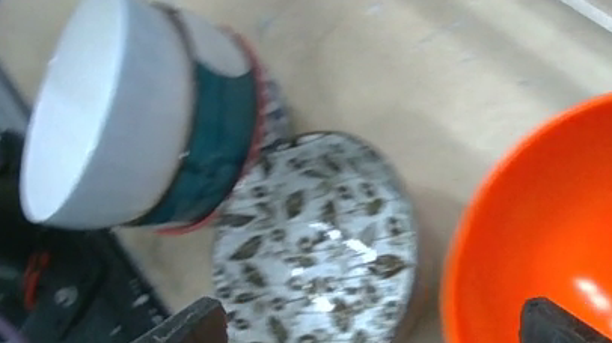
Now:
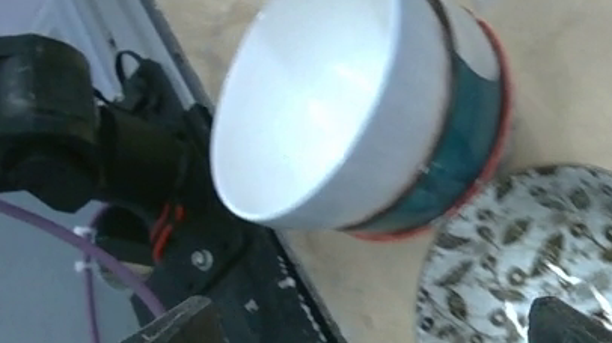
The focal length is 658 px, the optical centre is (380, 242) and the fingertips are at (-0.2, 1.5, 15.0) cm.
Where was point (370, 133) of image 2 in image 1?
[112, 124]
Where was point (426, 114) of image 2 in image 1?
[171, 108]
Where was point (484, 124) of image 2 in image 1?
[236, 113]
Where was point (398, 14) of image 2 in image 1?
[126, 28]
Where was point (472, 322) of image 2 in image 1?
[271, 290]
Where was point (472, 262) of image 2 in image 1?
[261, 236]
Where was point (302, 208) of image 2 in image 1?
[82, 199]
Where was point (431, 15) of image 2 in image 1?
[171, 30]
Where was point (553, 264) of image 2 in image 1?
[333, 228]
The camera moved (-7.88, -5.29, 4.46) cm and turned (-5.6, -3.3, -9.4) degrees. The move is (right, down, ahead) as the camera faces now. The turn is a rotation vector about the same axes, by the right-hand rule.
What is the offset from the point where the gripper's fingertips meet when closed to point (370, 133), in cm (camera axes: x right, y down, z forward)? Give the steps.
In image 1: (112, 124)
Lens distortion: small
With the camera's turn undone = (112, 124) rotated by (5.6, 3.3, 9.4) degrees = (177, 20)
Parallax in x = 177 - 370 = -193 px
Pixels from centre = 177 - 380 = -203 px
Depth = (focal length * move right - pixels from centre * move ahead) / parallax = (658 * (-7.88) - (-203) * 4.46) / (-193) = (-5185.04 - (-905.38)) / (-193) = -4279.66 / (-193) = 22.2 cm
Right of the camera = (x - centre x) * depth / focal length = (370 - 380) * 22.2 / 658 = -0.3 cm
Down from the camera = (y - centre y) * depth / focal length = (133 - 242) * 22.2 / 658 = -3.7 cm
From the fingertips = (right, down, depth) - fingertips = (-0.3, -3.7, 22.2) - (-0.2, 1.5, 15.0) = (-0.1, -5.2, 7.2) cm
Would the fingertips close on that exact spot? no
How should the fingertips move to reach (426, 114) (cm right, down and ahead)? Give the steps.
In image 1: (171, 108)
Lens distortion: small
With the camera's turn undone = (171, 108) rotated by (5.6, 3.3, 9.4) degrees = (237, 12)
Parallax in x = 237 - 426 = -189 px
Pixels from centre = 237 - 380 = -143 px
Depth = (focal length * move right - pixels from centre * move ahead) / parallax = (658 * (-7.88) - (-143) * 4.46) / (-189) = (-5185.04 - (-637.78)) / (-189) = -4547.26 / (-189) = 24.1 cm
Right of the camera = (x - centre x) * depth / focal length = (426 - 380) * 24.1 / 658 = 1.7 cm
Down from the camera = (y - centre y) * depth / focal length = (114 - 242) * 24.1 / 658 = -4.7 cm
From the fingertips = (right, down, depth) - fingertips = (1.7, -4.7, 24.1) - (-0.2, 1.5, 15.0) = (1.9, -6.2, 9.1) cm
Would the fingertips close on that exact spot? no
